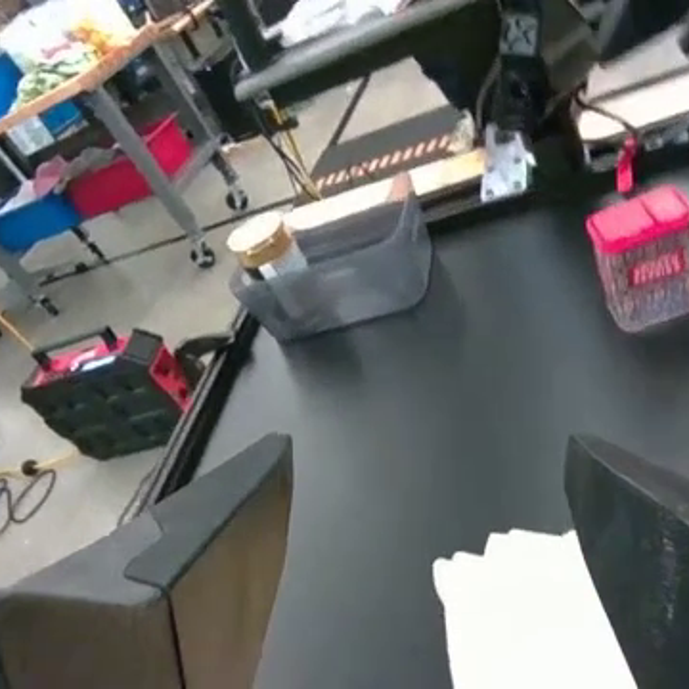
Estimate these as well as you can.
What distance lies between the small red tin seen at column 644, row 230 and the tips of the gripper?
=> Approximately 14.5 in.
